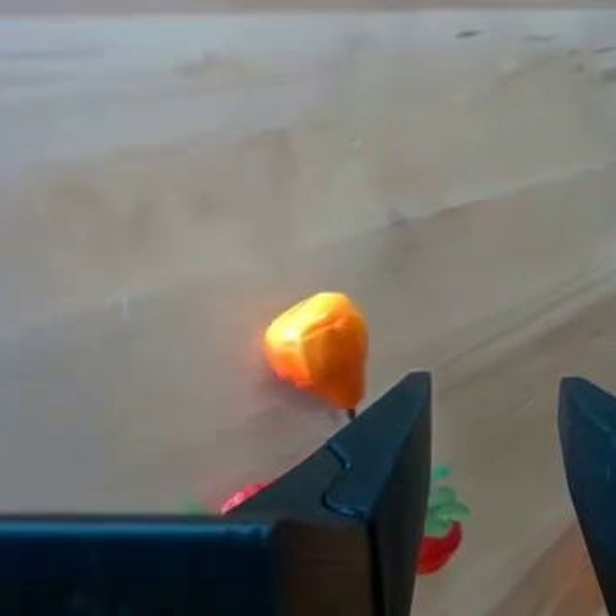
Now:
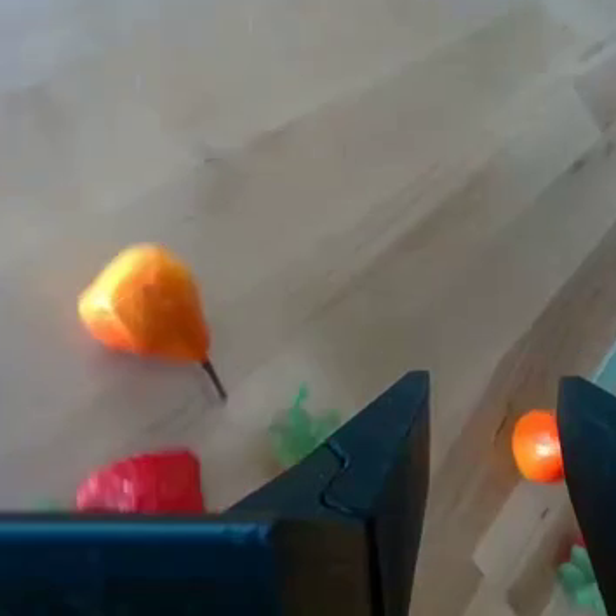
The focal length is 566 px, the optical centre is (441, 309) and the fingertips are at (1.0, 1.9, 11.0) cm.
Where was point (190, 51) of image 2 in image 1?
[405, 124]
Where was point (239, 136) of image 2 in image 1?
[428, 207]
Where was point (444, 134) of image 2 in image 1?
[601, 244]
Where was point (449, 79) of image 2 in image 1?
out of view
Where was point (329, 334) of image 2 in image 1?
[464, 413]
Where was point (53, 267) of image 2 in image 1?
[249, 291]
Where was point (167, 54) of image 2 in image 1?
[386, 124]
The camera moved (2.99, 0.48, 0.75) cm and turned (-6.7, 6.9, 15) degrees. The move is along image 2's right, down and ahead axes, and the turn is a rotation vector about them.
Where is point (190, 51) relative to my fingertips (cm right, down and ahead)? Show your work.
Same point in image 1: (405, 124)
Lens distortion: small
Corrected for the turn = (405, 124) rotated by (6.7, -6.9, -15) degrees = (274, 70)
Disparity in x = 274 - 190 = 84 px
Pixels from centre = 274 - 441 = -167 px
Depth = (focal length * move right - pixels from centre * move ahead) / disparity = (566 * 2.99 - (-167) * 0.75) / 84 = (1692.34 - (-125.25)) / 84 = 1817.59 / 84 = 21.6 cm
Right of the camera ≈ -9.8 cm
Down from the camera ≈ -10.0 cm
From the fingertips = (right, down, depth) - fingertips = (-9.8, -10.0, 21.6) - (1.0, 1.9, 11.0) = (-10.8, -11.9, 10.6) cm
Would closing now pinch that exact spot? no
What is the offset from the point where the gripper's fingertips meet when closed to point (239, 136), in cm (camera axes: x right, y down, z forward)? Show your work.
Same point in image 1: (428, 207)
Lens distortion: small
Corrected for the turn = (428, 207) rotated by (6.7, -6.9, -15) degrees = (323, 152)
Disparity in x = 323 - 239 = 84 px
Pixels from centre = 323 - 441 = -118 px
Depth = (focal length * move right - pixels from centre * move ahead) / disparity = (566 * 2.99 - (-118) * 0.75) / 84 = (1692.34 - (-88.5)) / 84 = 1780.84 / 84 = 21.2 cm
Right of the camera = (x - centre x) * depth / focal length = (239 - 441) * 21.2 / 566 = -7.6 cm
Down from the camera = (y - centre y) * depth / focal length = (136 - 309) * 21.2 / 566 = -6.5 cm
From the fingertips = (right, down, depth) - fingertips = (-7.6, -6.5, 21.2) - (1.0, 1.9, 11.0) = (-8.6, -8.4, 10.2) cm
Would closing now pinch that exact spot? no
